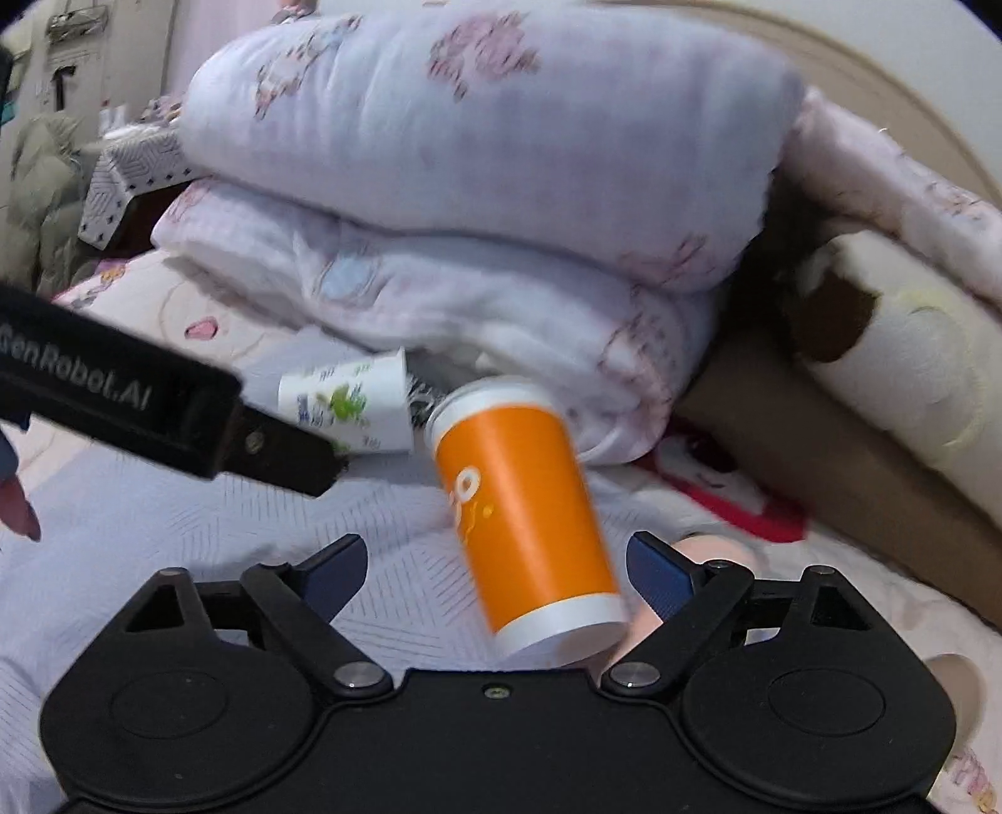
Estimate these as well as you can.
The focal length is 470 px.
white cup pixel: (351, 407)
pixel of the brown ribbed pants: No brown ribbed pants in view
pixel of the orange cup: (526, 508)
